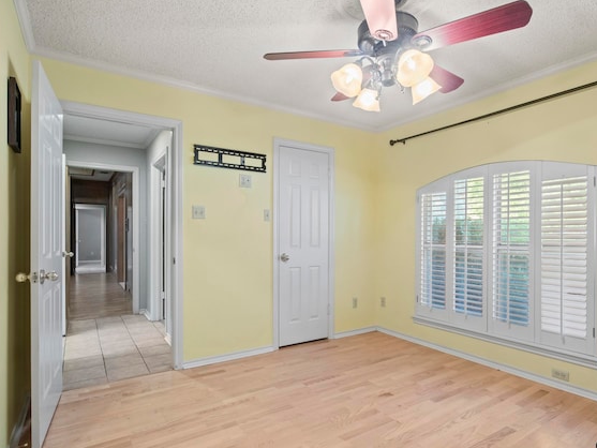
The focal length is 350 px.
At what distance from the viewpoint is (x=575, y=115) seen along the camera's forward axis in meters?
2.60

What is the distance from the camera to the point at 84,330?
14.6ft

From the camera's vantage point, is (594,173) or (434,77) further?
(594,173)

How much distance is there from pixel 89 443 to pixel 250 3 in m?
2.67

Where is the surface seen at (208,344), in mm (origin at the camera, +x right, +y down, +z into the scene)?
(-820, 1101, 3260)

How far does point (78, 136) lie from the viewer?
4.75m

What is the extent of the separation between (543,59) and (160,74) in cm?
302

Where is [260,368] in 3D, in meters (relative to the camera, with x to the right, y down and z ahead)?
(-0.33, 1.28, 3.17)

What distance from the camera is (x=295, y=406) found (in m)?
2.45

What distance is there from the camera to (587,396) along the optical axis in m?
2.50

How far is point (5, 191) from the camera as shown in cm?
191

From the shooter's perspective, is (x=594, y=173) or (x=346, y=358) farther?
(x=346, y=358)

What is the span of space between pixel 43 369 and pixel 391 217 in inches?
136

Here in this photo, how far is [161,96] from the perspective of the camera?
3.10 metres

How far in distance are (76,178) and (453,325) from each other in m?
9.53

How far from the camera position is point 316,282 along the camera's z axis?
395 centimetres

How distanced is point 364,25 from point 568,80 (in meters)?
1.83

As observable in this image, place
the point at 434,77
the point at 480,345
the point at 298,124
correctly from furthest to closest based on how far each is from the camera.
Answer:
the point at 298,124
the point at 480,345
the point at 434,77

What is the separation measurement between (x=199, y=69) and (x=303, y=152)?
1.39 meters

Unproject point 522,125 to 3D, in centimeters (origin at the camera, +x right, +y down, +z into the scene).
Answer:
(189, -83, 291)

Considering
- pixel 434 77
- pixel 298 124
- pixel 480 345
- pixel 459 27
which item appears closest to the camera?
pixel 459 27

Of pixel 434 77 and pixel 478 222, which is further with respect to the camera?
pixel 478 222

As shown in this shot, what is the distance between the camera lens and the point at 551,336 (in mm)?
2705
